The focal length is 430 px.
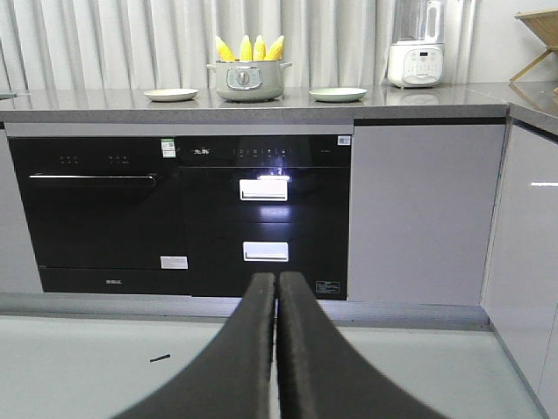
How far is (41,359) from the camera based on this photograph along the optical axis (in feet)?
5.010

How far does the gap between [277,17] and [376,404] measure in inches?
76.95

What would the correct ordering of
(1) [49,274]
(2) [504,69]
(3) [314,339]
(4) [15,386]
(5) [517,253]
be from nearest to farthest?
(3) [314,339] < (5) [517,253] < (4) [15,386] < (1) [49,274] < (2) [504,69]

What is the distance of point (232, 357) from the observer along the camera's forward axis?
0.077 m

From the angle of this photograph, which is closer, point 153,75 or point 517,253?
point 517,253

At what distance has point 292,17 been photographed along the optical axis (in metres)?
1.846

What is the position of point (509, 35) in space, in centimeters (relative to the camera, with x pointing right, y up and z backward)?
(94.6, 71.6, -179.0)

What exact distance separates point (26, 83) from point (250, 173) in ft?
4.455

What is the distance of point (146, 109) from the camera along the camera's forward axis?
1411 mm

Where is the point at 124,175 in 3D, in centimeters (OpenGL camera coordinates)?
(-53.4, 11.8, -150.4)

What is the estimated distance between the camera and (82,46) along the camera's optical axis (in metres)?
1.978

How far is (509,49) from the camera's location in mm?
1812

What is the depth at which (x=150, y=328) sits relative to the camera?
168.4 centimetres

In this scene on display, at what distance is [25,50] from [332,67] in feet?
4.648

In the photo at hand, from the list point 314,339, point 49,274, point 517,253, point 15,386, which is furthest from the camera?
point 49,274

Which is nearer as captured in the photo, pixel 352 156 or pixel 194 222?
pixel 352 156

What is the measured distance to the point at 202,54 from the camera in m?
1.937

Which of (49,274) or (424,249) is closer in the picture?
(424,249)

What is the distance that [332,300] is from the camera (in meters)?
1.634

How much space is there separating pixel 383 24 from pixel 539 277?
1187 mm

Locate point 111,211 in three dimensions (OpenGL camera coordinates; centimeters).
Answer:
(-59.6, -0.6, -156.0)

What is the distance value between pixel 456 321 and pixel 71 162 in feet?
4.858

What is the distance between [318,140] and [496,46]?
0.989 m
